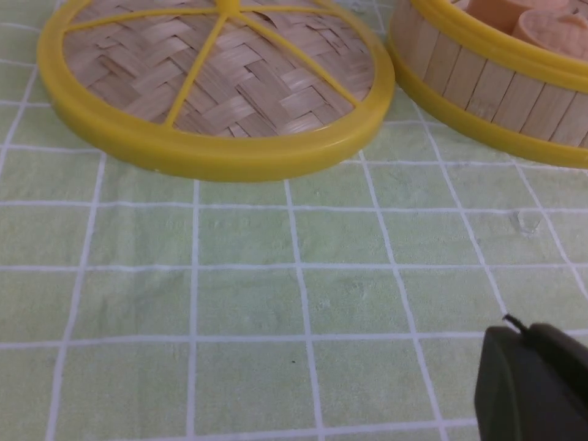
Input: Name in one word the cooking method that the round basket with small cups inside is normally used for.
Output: Steaming
Input: Where along the depth axis is the basket at x=527, y=91, counting from the camera (centimetres)?
Output: Close to 32.0 cm.
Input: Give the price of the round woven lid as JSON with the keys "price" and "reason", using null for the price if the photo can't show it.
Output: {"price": null, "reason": "The photo can't show what the lid cost."}
Input: Any idea how far the spot at x=539, y=284 is from the lid at x=214, y=79 (centimetres)?
Output: Just about 20.4 cm.
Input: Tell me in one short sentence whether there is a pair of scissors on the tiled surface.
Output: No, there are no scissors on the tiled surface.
